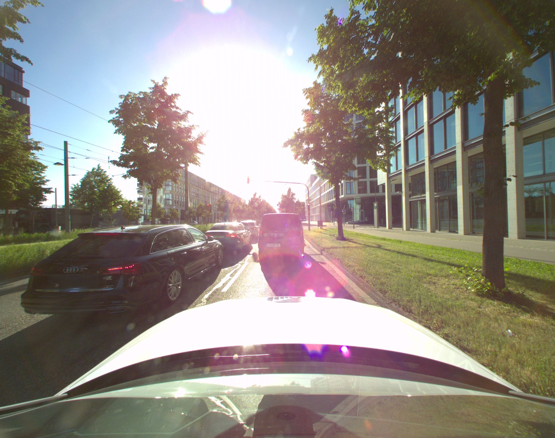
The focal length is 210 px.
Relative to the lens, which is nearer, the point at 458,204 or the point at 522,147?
the point at 522,147

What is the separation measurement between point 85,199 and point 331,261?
1640 inches

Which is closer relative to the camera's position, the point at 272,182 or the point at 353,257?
the point at 353,257

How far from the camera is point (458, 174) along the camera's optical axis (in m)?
17.0

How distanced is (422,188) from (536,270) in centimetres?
2203

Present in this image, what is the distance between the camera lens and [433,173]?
20359 mm

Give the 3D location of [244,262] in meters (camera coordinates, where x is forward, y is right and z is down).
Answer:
(7.35, -1.31, 1.57)

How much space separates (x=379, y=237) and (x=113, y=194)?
28181 mm

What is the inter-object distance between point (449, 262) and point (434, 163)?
18.3m

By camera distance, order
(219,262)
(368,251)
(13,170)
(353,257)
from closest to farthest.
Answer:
1. (219,262)
2. (353,257)
3. (368,251)
4. (13,170)

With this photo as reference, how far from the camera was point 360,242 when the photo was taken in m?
12.1

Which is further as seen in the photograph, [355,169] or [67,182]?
[67,182]

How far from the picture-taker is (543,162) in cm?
1309

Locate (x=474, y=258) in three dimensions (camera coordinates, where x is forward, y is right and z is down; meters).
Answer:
(7.10, 6.62, 1.38)

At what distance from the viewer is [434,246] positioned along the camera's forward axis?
35.4 feet

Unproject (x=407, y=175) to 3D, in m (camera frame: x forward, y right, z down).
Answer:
(24.50, 14.85, -4.91)

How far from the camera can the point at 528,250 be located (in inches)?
354

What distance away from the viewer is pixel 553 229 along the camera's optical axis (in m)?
19.9

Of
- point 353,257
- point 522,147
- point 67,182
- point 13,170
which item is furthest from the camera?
point 67,182

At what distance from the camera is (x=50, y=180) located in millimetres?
27341

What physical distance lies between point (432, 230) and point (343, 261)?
1867 centimetres

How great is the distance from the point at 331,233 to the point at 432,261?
1199 cm

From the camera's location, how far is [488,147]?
3.76m
